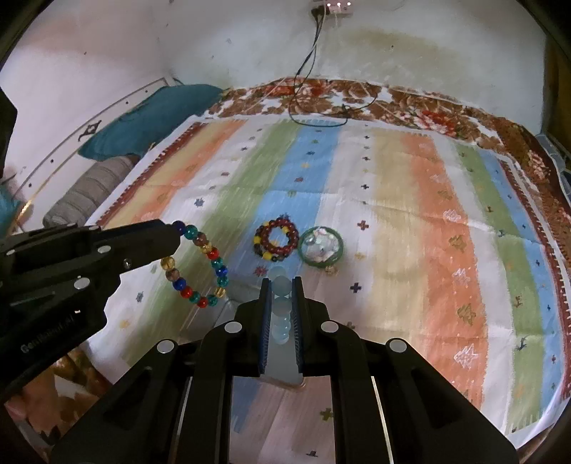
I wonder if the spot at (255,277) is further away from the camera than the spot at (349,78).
no

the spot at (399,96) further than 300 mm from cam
yes

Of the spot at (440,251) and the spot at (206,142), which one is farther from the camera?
the spot at (206,142)

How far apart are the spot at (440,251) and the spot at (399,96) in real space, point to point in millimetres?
720 mm

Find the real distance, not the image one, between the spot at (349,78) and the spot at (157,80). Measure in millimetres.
1041 mm

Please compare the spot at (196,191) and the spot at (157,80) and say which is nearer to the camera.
the spot at (196,191)

